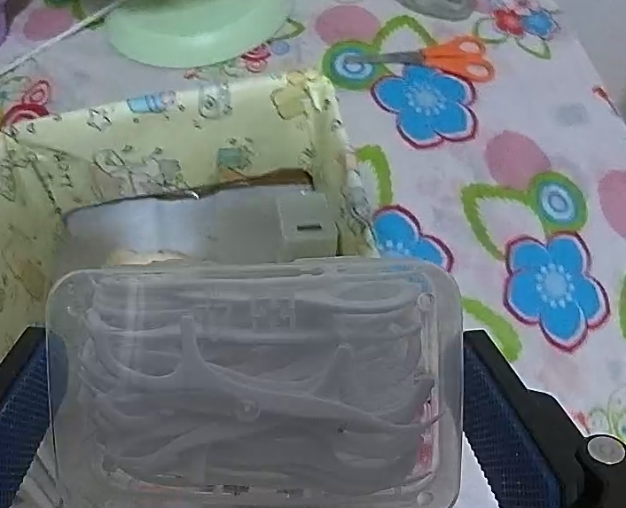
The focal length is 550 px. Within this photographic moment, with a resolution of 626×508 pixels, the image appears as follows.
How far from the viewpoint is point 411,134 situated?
1.302 feet

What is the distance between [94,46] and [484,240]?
37.1 centimetres

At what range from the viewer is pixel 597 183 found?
0.381m

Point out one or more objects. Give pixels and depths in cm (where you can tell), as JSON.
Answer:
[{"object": "clear box", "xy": [257, 382]}, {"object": "yellow bin", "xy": [164, 134], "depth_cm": 30.0}, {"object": "bench", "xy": [572, 152], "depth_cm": 39.4}]

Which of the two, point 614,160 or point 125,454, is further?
point 614,160

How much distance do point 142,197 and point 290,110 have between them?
0.406ft

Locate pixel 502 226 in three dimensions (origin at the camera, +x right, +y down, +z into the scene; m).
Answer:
(0.132, -0.017, 0.364)

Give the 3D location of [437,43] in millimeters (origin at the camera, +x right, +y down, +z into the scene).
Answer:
(112, -180, 445)

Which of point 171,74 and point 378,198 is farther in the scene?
point 171,74

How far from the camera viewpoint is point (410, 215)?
36.6 centimetres

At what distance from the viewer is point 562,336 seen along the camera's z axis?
32.9 centimetres

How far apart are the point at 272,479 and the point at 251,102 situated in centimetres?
22.9

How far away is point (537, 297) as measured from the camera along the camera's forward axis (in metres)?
0.341

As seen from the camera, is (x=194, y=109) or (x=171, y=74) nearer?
(x=194, y=109)

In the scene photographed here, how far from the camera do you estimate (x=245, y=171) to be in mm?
343

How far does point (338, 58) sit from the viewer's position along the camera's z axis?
0.432 meters

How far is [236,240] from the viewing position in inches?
13.70

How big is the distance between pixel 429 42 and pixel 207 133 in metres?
0.243
